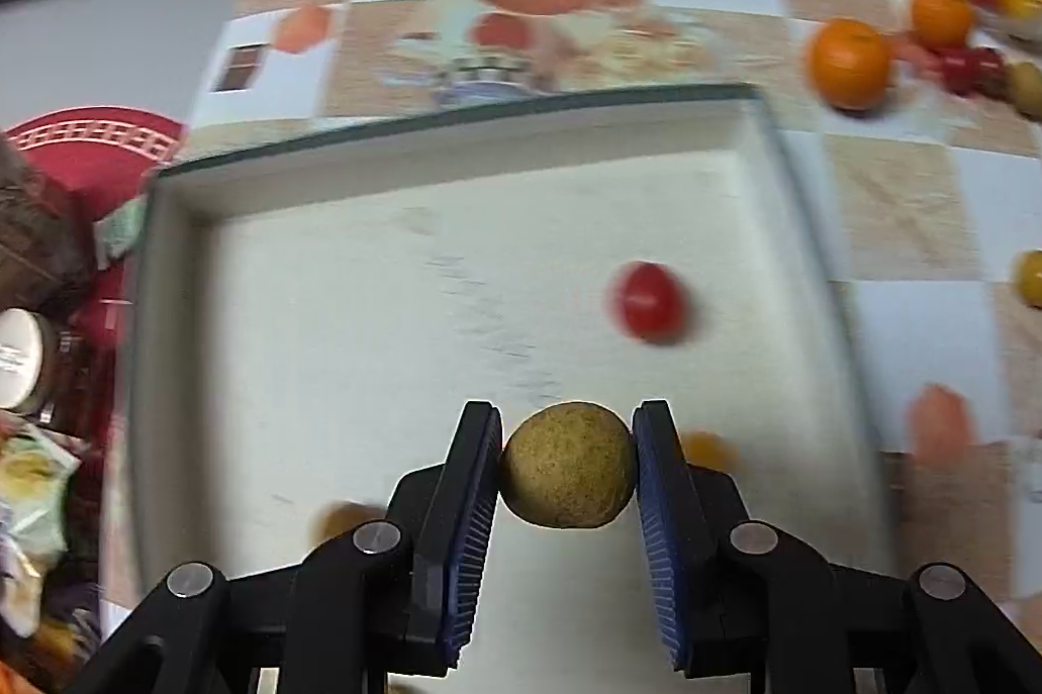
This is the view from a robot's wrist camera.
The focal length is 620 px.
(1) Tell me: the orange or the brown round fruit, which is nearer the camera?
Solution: brown round fruit
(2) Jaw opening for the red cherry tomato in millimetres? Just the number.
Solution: 21
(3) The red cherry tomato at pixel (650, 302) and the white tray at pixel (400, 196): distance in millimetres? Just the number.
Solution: 94
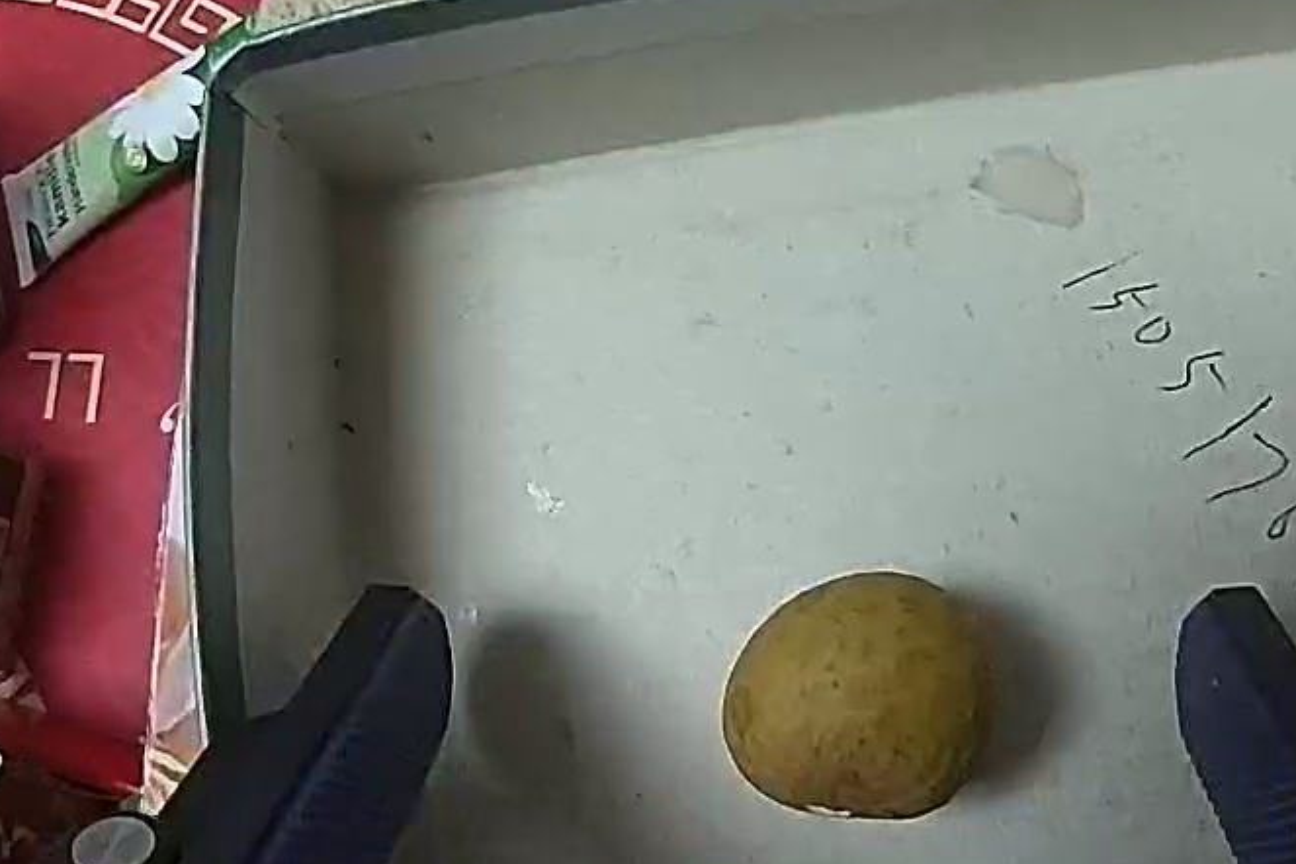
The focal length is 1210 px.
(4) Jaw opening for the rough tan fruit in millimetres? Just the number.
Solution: 25
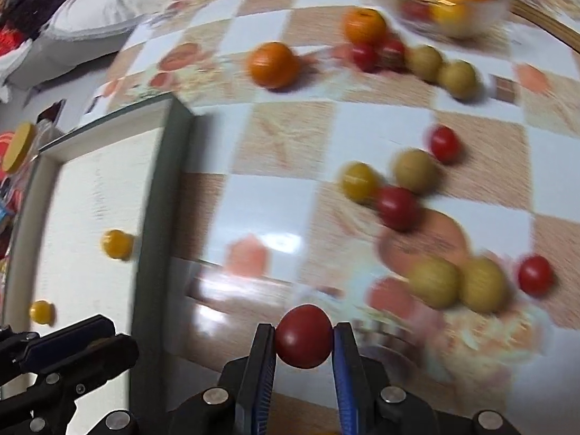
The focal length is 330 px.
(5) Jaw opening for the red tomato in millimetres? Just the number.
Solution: 21
